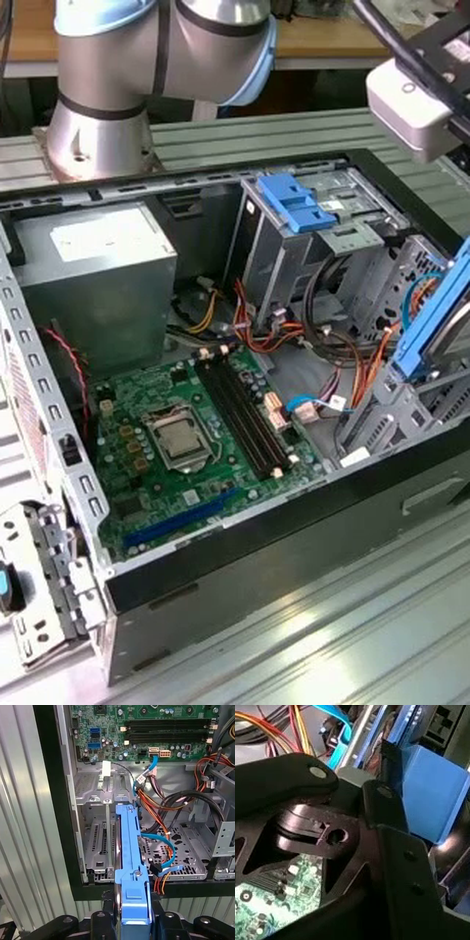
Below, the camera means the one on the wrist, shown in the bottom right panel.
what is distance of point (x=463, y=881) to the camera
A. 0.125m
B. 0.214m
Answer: A.
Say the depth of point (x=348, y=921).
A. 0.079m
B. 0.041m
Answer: A.
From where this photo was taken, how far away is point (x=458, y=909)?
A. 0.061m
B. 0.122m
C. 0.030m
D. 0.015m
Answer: B.
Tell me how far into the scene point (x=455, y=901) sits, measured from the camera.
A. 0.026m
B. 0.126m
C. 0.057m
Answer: B.
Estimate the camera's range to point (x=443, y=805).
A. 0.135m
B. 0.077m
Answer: A.
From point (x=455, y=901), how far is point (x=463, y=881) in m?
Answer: 0.007m.
